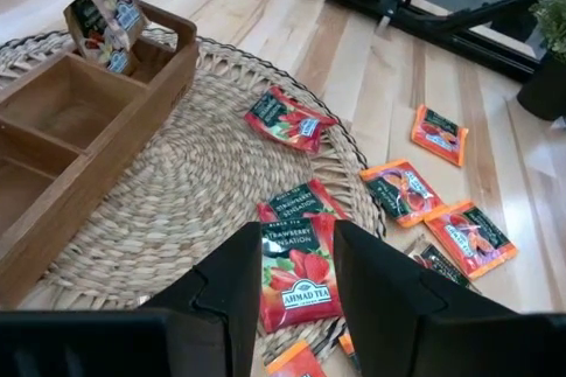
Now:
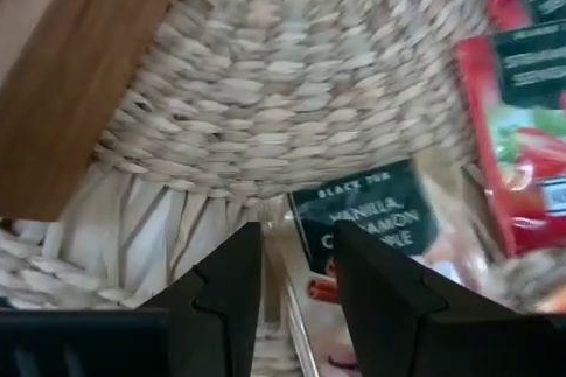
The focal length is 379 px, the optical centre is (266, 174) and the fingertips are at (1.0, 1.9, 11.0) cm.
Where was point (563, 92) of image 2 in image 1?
[289, 250]
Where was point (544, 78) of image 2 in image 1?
[281, 244]
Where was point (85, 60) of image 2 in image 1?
[60, 223]
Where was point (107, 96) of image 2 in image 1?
[61, 243]
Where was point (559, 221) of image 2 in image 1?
[289, 311]
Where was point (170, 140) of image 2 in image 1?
[89, 269]
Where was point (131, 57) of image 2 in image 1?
[76, 226]
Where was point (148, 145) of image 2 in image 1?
[76, 271]
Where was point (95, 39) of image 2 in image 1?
[64, 215]
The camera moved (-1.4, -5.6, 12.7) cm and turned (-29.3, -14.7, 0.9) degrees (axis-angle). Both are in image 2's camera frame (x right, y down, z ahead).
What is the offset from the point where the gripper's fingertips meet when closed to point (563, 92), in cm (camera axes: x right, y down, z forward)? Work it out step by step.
In image 1: (289, 250)
Lens distortion: small
Corrected for the turn = (289, 250) rotated by (29.3, 14.7, -0.9) degrees = (395, 47)
Disparity in x = 395 - 563 = -168 px
Pixels from centre = 395 - 266 = 129 px
Depth = (focal length * move right - pixels from centre * move ahead) / disparity = (379 * (-1.4) - 129 * 12.7) / (-168) = (-530.6 - 1638.3) / (-168) = -2168.9 / (-168) = 12.9 cm
Right of the camera: about 10.3 cm
Down from the camera: about -2.8 cm
Offset = (right, down, depth) - fingertips = (10.3, -2.8, 12.9) - (1.0, 1.9, 11.0) = (9.3, -4.7, 1.9) cm
Between the fingers? no
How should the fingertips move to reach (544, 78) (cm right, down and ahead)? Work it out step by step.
In image 1: (281, 244)
Lens distortion: small
Corrected for the turn = (281, 244) rotated by (29.3, 14.7, -0.9) degrees = (386, 41)
Disparity in x = 386 - 544 = -158 px
Pixels from centre = 386 - 266 = 120 px
Depth = (focal length * move right - pixels from centre * move ahead) / disparity = (379 * (-1.4) - 120 * 12.7) / (-158) = (-530.6 - 1524) / (-158) = -2054.6 / (-158) = 13.0 cm
Right of the camera: about 9.7 cm
Down from the camera: about -3.3 cm
Offset = (right, down, depth) - fingertips = (9.7, -3.3, 13.0) - (1.0, 1.9, 11.0) = (8.7, -5.2, 2.0) cm
Between the fingers? no
